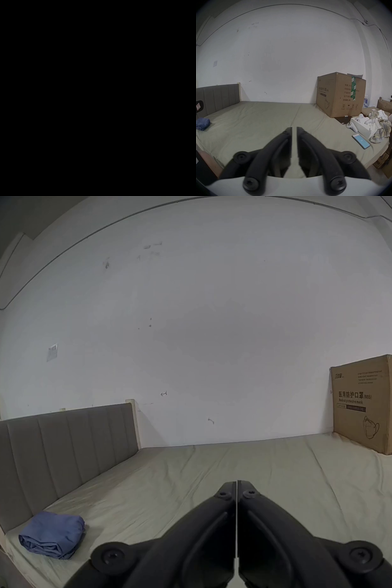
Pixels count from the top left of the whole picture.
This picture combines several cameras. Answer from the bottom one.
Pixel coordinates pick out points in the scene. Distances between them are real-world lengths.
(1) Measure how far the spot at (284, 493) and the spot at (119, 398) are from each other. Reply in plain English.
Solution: About 1.34 m, straight-line.
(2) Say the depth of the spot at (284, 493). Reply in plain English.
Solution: That's 0.47 m.
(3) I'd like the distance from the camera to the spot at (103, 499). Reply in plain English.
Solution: Maybe 0.56 m.
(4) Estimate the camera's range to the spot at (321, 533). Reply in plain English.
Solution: That's 0.25 m.
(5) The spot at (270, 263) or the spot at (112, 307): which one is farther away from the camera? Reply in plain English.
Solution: The spot at (112, 307) is the farther one.
